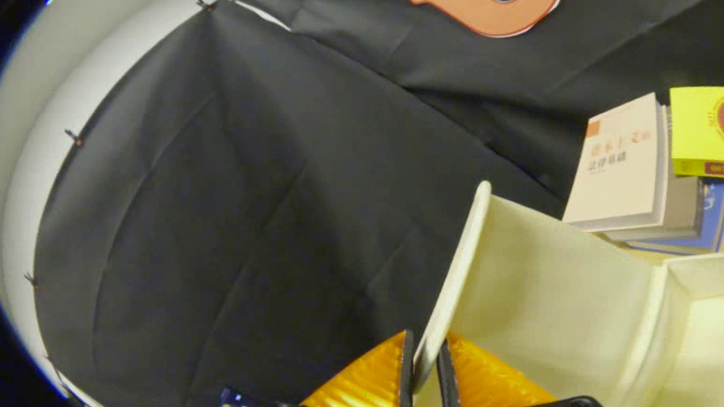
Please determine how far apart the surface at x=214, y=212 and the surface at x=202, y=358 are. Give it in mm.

486 mm

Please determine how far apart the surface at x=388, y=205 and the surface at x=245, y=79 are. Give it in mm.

655 mm

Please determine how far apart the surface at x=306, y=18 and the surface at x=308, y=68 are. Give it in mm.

241 mm

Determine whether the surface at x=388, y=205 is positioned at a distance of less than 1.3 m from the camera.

yes

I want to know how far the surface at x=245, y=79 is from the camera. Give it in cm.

85.4 cm

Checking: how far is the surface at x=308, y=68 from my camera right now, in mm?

858 mm

